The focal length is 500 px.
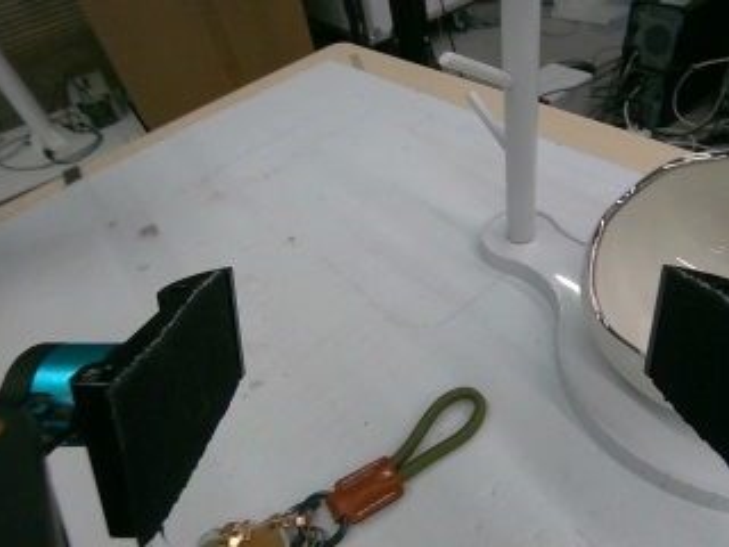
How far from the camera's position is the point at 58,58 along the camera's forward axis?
2.42m

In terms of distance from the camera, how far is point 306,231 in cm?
43.6

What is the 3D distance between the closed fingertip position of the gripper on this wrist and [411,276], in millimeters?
259

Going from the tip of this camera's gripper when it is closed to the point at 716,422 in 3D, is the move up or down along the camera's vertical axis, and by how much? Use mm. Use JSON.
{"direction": "down", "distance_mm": 17}

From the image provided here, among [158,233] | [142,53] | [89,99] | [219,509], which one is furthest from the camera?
[89,99]

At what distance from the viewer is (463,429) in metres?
0.27

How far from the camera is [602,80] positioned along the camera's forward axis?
5.655 feet

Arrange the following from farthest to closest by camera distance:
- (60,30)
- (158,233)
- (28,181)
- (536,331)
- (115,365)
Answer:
(60,30), (28,181), (158,233), (536,331), (115,365)

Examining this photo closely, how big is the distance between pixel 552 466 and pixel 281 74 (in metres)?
0.67

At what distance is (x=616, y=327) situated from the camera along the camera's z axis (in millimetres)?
241

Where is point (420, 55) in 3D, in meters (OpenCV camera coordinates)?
(0.171, -0.659, 1.487)

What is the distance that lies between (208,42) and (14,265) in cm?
158.0

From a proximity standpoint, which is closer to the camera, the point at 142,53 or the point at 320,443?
the point at 320,443

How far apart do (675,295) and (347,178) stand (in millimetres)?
419

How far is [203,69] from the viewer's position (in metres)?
1.87

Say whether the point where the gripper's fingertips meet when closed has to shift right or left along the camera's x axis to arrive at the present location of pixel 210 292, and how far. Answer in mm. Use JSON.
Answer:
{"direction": "left", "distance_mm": 40}

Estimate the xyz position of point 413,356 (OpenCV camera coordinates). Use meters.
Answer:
(0.032, 0.054, 0.319)

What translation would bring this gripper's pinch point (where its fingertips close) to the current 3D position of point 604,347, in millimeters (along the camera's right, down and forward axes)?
(101, 29, 120)

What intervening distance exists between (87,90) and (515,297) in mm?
2332

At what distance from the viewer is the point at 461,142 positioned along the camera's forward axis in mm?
485

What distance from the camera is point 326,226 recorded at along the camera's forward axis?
435mm

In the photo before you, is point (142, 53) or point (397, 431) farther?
point (142, 53)

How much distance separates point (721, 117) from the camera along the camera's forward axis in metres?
1.42

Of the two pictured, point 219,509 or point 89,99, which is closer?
point 219,509

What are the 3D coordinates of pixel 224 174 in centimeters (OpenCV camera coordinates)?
(-14.8, -10.6, 53.6)

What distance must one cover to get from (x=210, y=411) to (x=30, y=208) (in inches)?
24.00

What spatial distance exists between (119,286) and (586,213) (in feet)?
1.29
